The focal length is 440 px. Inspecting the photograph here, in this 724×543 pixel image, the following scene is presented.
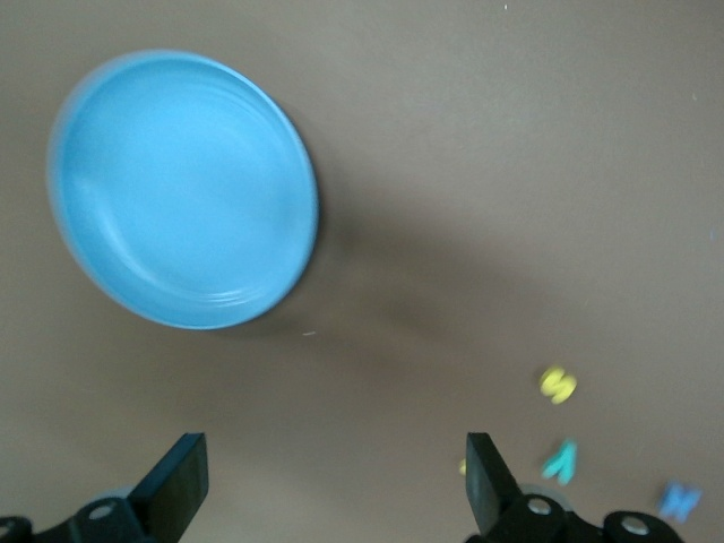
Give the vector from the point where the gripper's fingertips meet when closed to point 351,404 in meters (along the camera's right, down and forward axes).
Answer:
(-0.002, 0.048, 0.213)

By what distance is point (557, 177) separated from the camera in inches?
12.19

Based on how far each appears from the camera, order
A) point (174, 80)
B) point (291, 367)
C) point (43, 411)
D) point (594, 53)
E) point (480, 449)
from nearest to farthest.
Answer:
point (480, 449)
point (594, 53)
point (174, 80)
point (291, 367)
point (43, 411)

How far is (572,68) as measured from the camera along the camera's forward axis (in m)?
0.290

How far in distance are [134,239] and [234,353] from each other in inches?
4.84

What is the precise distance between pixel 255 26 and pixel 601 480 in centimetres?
45.2

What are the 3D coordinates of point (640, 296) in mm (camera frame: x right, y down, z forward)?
(207, 15, 327)

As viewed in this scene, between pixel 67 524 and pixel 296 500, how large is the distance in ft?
1.139

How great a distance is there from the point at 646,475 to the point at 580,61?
334mm

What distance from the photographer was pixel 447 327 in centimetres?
34.9

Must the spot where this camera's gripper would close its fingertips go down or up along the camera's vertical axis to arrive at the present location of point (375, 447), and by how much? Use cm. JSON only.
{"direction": "down", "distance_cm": 8.9}

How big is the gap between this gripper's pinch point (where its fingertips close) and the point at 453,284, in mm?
200

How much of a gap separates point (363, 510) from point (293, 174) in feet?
1.017

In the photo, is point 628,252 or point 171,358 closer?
point 628,252

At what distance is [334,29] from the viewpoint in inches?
11.75

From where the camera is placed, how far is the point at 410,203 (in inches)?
12.83

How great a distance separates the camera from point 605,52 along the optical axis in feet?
0.936

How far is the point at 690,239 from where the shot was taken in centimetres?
31.2

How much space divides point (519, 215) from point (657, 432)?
8.53 inches

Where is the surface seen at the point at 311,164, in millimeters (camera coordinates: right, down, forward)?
(-40, -83, 325)

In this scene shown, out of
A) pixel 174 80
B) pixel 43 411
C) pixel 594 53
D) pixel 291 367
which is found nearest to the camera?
pixel 594 53

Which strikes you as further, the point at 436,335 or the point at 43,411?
the point at 43,411

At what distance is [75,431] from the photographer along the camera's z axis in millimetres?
416

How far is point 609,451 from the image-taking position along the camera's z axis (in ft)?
1.197

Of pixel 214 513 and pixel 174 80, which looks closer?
pixel 174 80

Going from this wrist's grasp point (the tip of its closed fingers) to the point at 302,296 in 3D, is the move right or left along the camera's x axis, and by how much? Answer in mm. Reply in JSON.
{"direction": "left", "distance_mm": 40}

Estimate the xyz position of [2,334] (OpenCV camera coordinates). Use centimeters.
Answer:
(-32.8, 5.2, 39.4)
